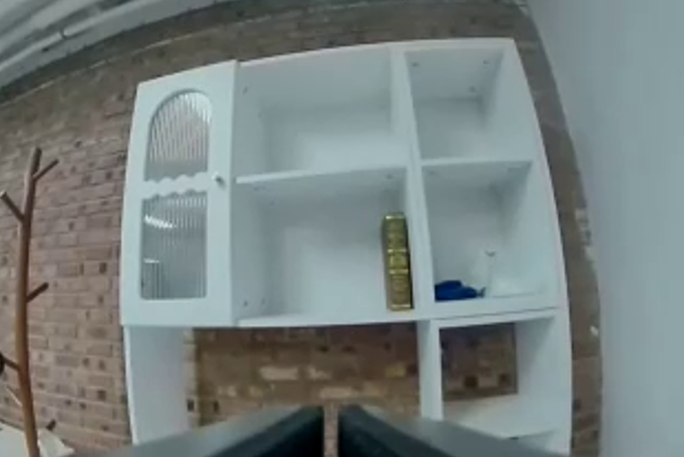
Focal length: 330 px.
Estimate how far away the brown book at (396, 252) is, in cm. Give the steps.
Actual size ≈ 21.6 cm
Edges: (394, 215), (400, 310)
Size in the image = √((400 - 394)² + (310 - 215)²) = 95 px
Distance = focal length · actual size / size in the image = 330 · 21.6 / 95 = 75.0 cm
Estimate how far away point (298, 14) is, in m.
1.16
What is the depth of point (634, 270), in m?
0.71
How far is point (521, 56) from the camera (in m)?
1.02
